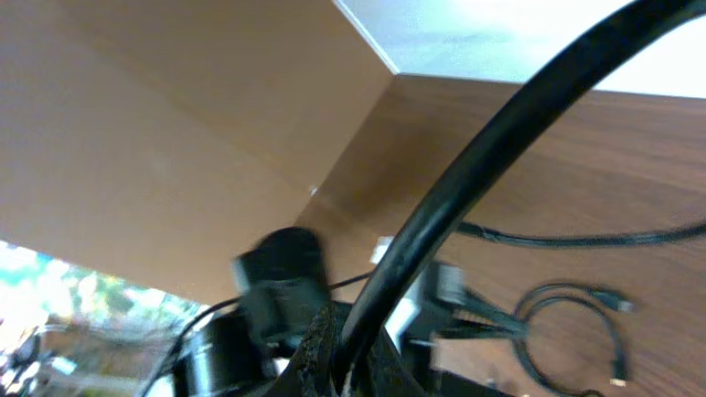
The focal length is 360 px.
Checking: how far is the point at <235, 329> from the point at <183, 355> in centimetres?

4.9 centimeters

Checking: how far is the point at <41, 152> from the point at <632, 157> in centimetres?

99.8 centimeters

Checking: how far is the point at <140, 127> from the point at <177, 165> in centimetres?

10.5 centimeters

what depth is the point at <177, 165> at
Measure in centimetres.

77.9 centimeters

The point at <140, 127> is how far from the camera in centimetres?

71.7 centimeters

